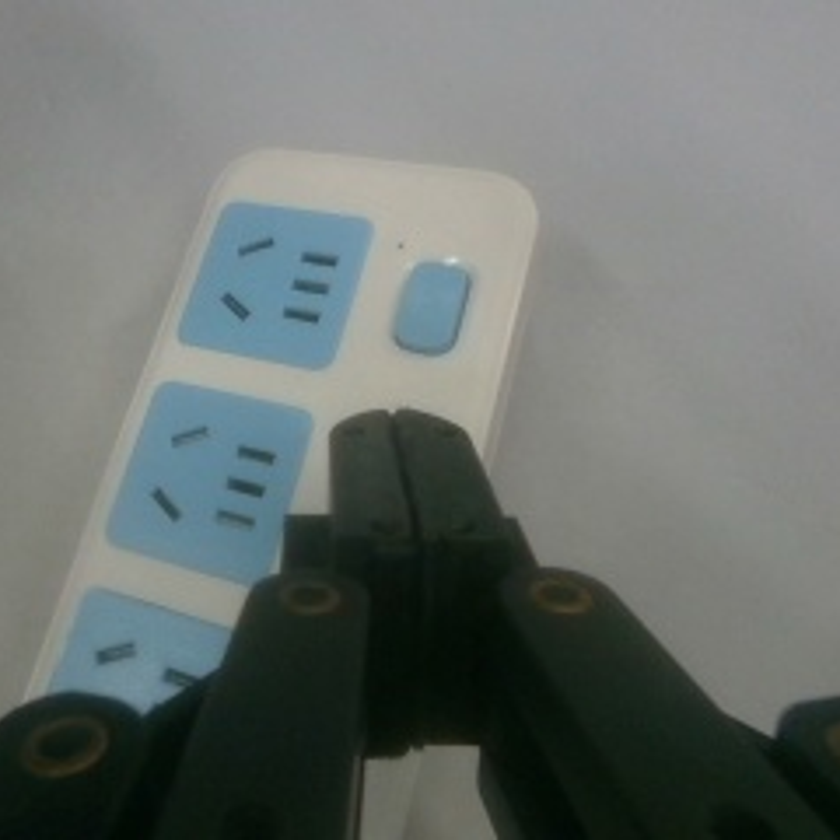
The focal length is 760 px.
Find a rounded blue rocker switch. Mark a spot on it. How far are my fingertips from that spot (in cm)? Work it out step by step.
Where the fingertips would meet: at (384, 464), depth ≈ 11.2 cm
Rounded blue rocker switch: at (435, 306), depth ≈ 14.5 cm
Ahead = object depth - fingertip depth = 14.5 - 11.2 = 3.3 cm
Right of the fingertips ≈ 1.2 cm
Down from the fingertips ≈ -2.8 cm
Distance = √(ahead² + right² + down²) = √(3.3² + 1.2² + (-2.8)²) = 4.5 cm
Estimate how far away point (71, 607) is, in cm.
14.1
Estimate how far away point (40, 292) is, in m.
0.191
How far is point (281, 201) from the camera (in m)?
0.161
